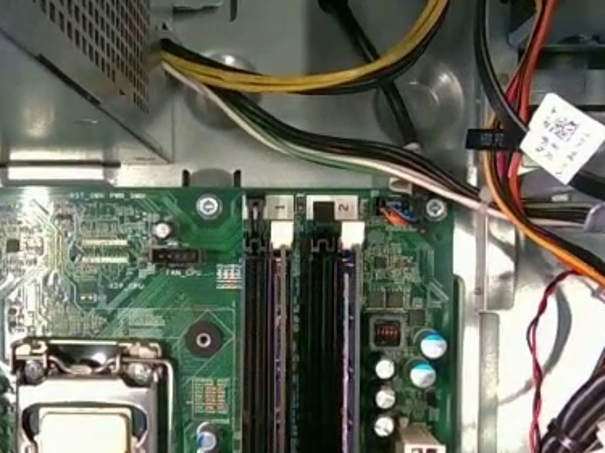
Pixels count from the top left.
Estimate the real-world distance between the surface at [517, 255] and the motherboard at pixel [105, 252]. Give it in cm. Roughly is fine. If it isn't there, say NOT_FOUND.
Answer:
13
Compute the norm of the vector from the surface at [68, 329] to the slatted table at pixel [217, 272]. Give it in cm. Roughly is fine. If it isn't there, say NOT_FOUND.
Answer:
NOT_FOUND
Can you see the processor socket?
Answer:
Yes
